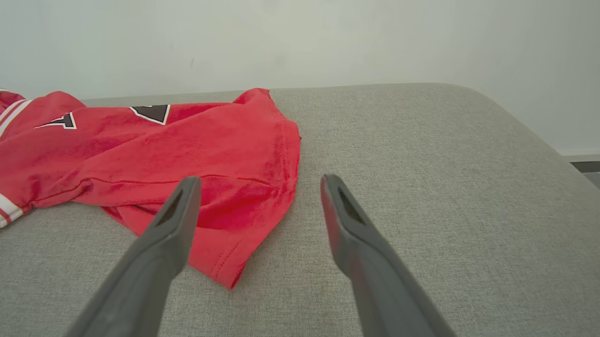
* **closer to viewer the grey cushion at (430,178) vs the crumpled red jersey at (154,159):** crumpled red jersey
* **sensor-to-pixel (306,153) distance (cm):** 32.6
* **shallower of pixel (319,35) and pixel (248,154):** pixel (248,154)
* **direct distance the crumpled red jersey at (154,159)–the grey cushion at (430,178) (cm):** 25.9
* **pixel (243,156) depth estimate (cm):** 26.6
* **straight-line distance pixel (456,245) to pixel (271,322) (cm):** 15.5
